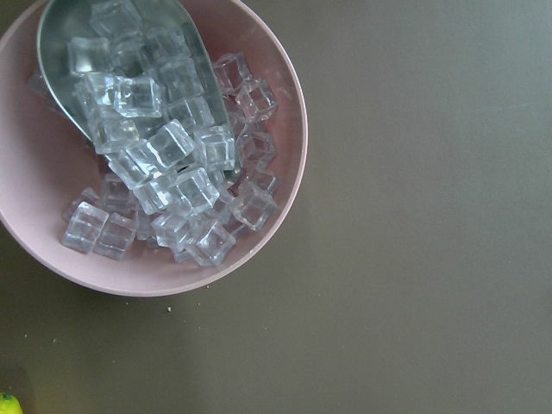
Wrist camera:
Which sits further from the lens, the spot at pixel (x=244, y=183) or the spot at pixel (x=40, y=330)? The spot at pixel (x=40, y=330).
Which sits further from the lens, the spot at pixel (x=180, y=264) or the spot at pixel (x=381, y=192)? The spot at pixel (x=381, y=192).
Which sits further from the lens, the spot at pixel (x=129, y=184) or the spot at pixel (x=318, y=247)? The spot at pixel (x=318, y=247).
What's the camera's distance to the spot at pixel (x=344, y=185), in mm? 346 millimeters.
dist the spot at pixel (x=180, y=264) to the spot at pixel (x=318, y=247), in mm? 122 millimeters.
Tell me how far it is between the spot at pixel (x=244, y=183) and the spot at pixel (x=344, y=185). [mm] 107 millimeters.
